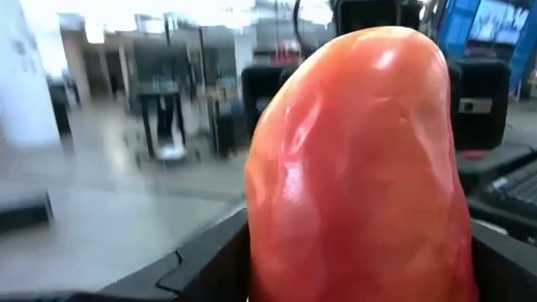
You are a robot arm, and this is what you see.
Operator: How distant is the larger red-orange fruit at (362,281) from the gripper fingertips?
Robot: approx 0.038m
